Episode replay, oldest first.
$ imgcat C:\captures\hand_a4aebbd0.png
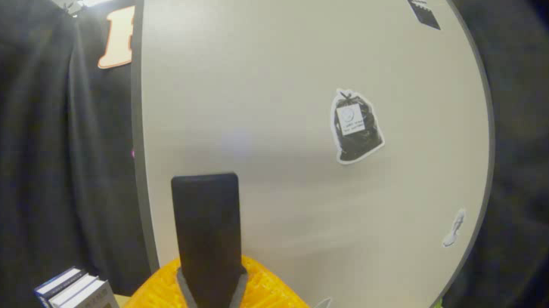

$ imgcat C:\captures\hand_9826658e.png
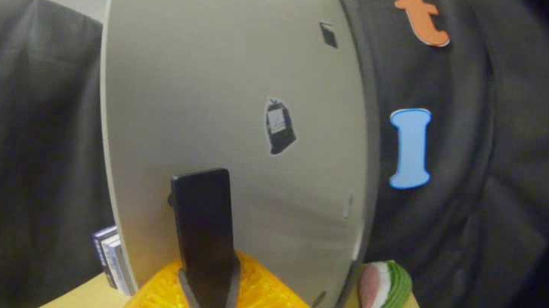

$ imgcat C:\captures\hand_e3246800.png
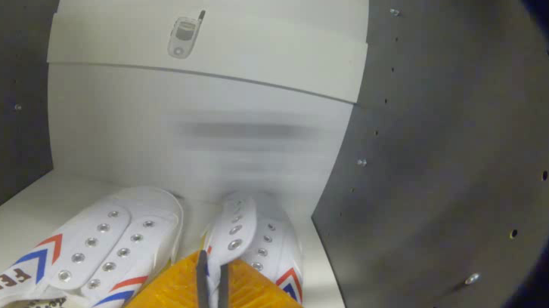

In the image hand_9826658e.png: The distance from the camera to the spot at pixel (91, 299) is 50.5 centimetres.
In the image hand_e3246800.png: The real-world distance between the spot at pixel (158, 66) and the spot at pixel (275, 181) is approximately 18.0 centimetres.
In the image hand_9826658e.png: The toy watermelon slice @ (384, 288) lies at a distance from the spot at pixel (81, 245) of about 107.0 centimetres.
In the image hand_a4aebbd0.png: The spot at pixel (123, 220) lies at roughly 63.1 centimetres from the camera.
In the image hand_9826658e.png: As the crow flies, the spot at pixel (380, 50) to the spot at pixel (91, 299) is 137.1 centimetres.
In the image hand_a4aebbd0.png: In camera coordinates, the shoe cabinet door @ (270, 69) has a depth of 15.8 centimetres.
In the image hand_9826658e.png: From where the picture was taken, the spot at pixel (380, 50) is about 73.7 centimetres away.
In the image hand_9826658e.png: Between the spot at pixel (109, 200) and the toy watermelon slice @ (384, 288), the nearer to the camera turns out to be the toy watermelon slice @ (384, 288).
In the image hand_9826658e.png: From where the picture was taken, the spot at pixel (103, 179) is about 82.7 centimetres away.
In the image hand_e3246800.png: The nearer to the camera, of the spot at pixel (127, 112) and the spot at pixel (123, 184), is the spot at pixel (127, 112).
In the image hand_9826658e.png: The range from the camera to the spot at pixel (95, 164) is 79.7 centimetres.
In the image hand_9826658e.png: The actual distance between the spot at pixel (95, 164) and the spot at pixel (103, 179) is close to 8.1 centimetres.
